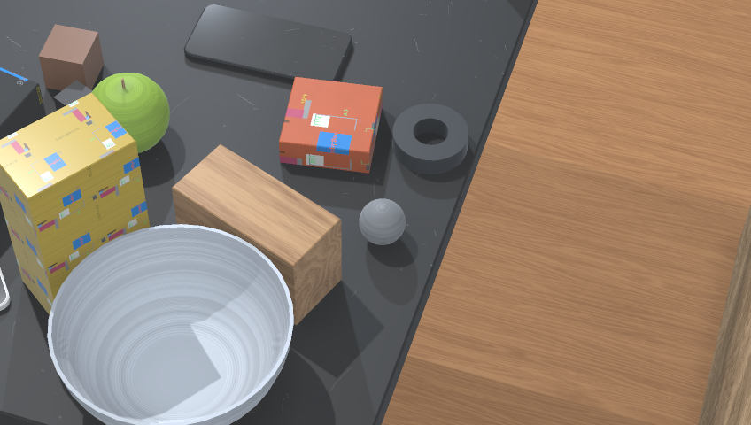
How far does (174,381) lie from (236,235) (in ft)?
0.417

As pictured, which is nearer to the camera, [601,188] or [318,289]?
[318,289]

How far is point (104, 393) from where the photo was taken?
1.241 metres

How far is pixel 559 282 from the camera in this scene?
2309 millimetres

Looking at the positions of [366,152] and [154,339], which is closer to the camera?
[154,339]

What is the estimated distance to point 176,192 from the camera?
128.7 centimetres

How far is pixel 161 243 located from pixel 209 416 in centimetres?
18.0

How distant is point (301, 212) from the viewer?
50.06 inches

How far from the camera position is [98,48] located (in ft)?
4.800

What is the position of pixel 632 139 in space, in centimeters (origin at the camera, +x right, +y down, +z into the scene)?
(40.5, -11.5, 248.3)

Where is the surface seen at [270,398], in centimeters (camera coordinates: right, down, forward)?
(-8.4, 14.9, 126.0)

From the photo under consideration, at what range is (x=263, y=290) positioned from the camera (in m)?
1.265

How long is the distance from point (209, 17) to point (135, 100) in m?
0.177

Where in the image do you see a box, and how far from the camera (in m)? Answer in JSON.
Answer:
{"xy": [68, 191], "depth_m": 1.186}

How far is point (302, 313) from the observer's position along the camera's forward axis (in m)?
1.301

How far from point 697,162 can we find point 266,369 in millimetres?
1362

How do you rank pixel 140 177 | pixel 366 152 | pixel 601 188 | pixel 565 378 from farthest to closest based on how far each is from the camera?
pixel 601 188 → pixel 565 378 → pixel 366 152 → pixel 140 177

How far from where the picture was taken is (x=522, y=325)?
7.418ft
